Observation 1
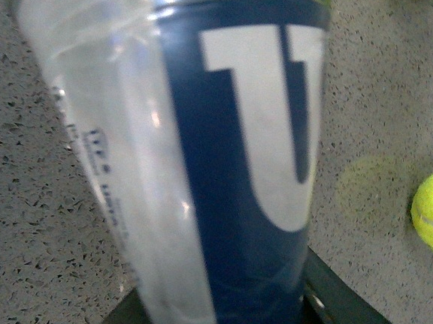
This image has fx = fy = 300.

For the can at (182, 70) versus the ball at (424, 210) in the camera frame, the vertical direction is up.
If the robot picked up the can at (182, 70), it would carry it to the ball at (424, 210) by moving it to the right in the frame.
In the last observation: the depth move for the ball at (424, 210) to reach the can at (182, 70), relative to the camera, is closer
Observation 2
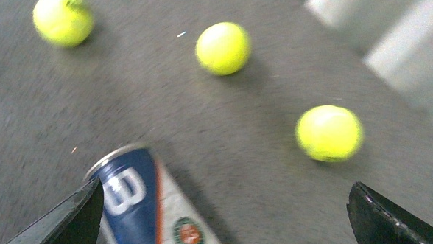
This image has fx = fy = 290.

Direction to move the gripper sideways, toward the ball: right.
